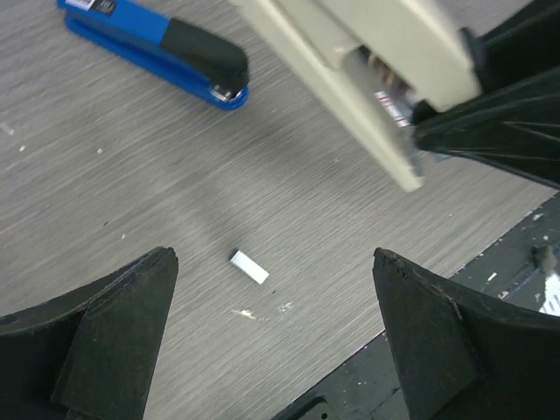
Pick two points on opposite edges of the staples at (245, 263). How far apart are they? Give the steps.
Real size ~ 3.6 cm
Opposite edges: (234, 255), (265, 279)
Apparent size = sqrt((265 - 234)**2 + (279 - 255)**2) = 39 px
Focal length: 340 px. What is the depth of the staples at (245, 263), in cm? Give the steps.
Distance = focal length * real size / apparent size = 340 * 3.6 / 39 = 31.4 cm
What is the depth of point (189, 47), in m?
0.24
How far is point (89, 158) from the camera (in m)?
0.28
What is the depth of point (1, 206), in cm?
26.3
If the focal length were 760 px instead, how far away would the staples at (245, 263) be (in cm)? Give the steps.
Distance = focal length * real size / apparent size = 760 * 3.6 / 39 = 70.2 cm
